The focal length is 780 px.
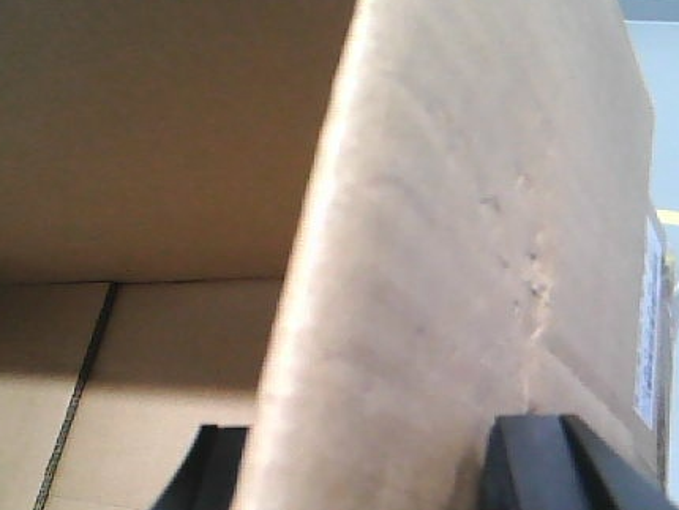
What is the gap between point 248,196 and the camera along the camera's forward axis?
0.310m

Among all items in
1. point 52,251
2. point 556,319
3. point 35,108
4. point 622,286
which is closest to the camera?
point 556,319

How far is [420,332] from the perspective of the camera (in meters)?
0.099

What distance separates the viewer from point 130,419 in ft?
1.256

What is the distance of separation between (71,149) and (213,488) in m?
0.230

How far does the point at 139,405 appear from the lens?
38.4 cm

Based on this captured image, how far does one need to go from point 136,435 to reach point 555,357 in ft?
0.913

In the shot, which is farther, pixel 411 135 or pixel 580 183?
pixel 580 183

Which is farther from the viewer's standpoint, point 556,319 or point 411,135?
point 556,319

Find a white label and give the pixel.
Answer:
(652, 321)

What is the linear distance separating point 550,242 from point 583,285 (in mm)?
22

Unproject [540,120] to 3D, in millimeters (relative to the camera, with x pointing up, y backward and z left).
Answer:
(25, -141, -37)

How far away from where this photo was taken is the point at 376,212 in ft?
0.308

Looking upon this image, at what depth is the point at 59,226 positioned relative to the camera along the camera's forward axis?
361 mm

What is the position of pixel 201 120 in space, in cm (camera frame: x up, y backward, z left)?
(4.4, -25.6, 4.5)

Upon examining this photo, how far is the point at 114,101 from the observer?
0.252 meters

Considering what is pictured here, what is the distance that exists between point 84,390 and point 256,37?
0.263 metres

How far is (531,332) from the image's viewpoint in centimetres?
13.4
